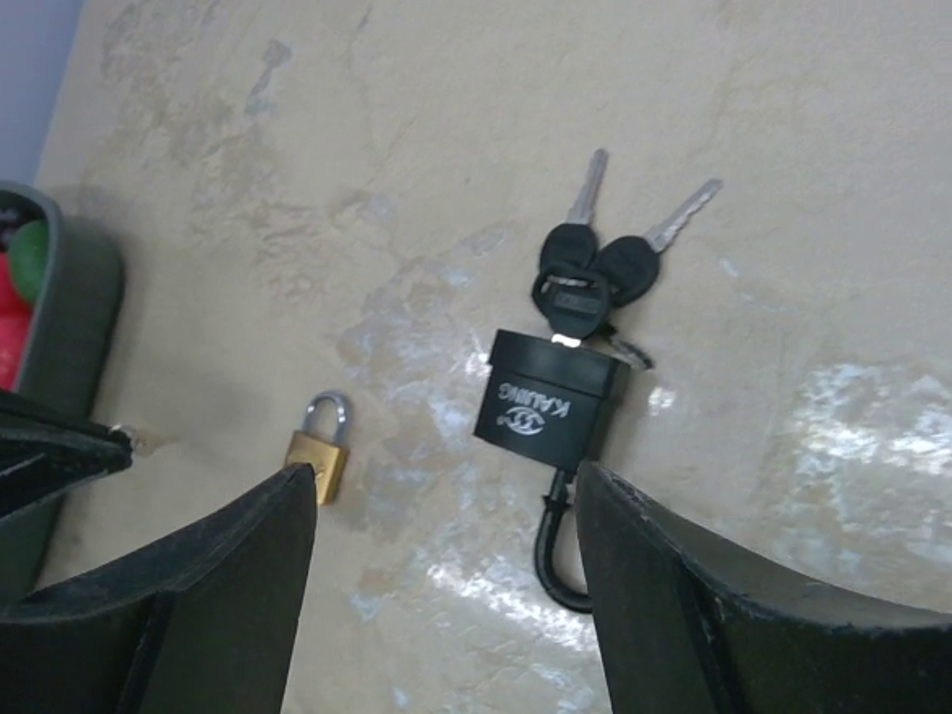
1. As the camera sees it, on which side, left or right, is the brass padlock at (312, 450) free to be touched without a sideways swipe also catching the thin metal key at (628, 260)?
left
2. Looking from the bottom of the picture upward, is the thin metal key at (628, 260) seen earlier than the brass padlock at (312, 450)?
no
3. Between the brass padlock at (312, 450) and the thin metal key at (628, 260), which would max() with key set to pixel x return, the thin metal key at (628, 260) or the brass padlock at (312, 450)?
the thin metal key
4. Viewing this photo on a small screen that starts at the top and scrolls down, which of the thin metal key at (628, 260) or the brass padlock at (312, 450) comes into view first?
the thin metal key
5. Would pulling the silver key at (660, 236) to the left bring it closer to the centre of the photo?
yes
